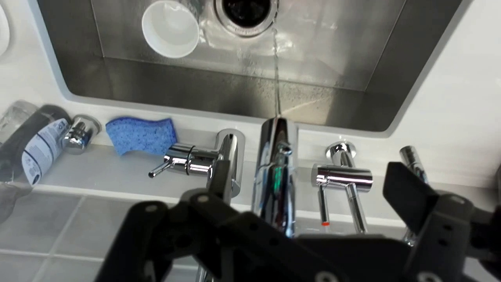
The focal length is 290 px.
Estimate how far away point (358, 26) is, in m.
0.533
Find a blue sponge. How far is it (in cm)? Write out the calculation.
Pixel: (136, 134)
Opposite edges: (109, 136), (176, 136)
Span in the image = 176 − 109 = 67 px
True span ≈ 10.8 cm
Distance from the camera = focal length × true span ÷ span in the image = 290 × 10.8 ÷ 67 = 46.7 cm
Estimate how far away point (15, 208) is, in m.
0.425
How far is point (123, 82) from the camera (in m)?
0.529
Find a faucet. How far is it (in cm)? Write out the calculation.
Pixel: (348, 178)
Opposite edges: (311, 182), (369, 189)
Span in the image = √((369 − 311)² + (189 − 182)²) = 58 px
True span ≈ 9.5 cm
Distance from the camera = focal length × true span ÷ span in the image = 290 × 9.5 ÷ 58 = 47.5 cm
